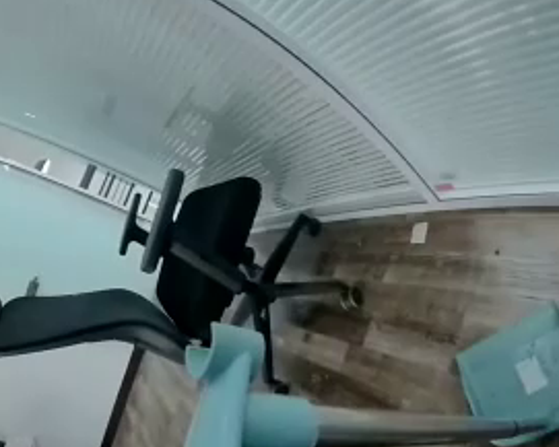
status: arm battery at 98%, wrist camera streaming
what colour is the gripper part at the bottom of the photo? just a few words light teal blue
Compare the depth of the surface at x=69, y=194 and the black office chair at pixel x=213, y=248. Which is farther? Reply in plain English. Comparing the surface at x=69, y=194 with the black office chair at pixel x=213, y=248, the object at greater depth is the surface at x=69, y=194.
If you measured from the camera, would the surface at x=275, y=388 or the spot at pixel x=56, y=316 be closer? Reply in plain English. When the surface at x=275, y=388 and the spot at pixel x=56, y=316 are compared by distance to the camera, the closer is the spot at pixel x=56, y=316.
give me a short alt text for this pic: black swivel chair by a ribbed partition
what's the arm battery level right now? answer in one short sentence the arm battery is at 98%.
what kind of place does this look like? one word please office
